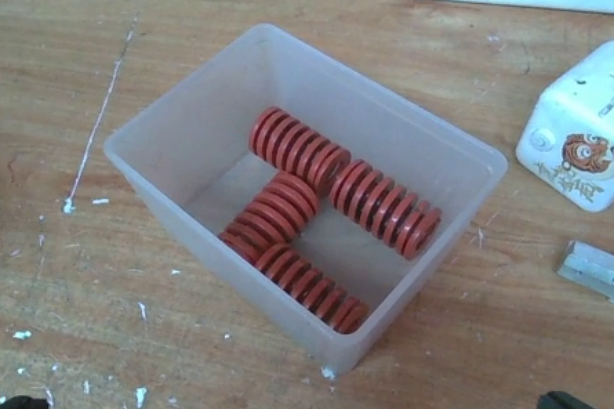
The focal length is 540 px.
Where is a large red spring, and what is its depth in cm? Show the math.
Pixel: (293, 147)
Opposite edges: (256, 123), (336, 174)
Size in the image = √((336 - 256)² + (174 - 123)²) = 95 px
True size ≈ 5.3 cm
Depth = focal length · true size / size in the image = 540 · 5.3 / 95 = 30.1 cm
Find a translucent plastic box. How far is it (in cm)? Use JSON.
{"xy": [182, 154], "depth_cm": 27.7}
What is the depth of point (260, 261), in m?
0.248
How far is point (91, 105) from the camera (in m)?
0.352
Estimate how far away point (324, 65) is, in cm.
26.0
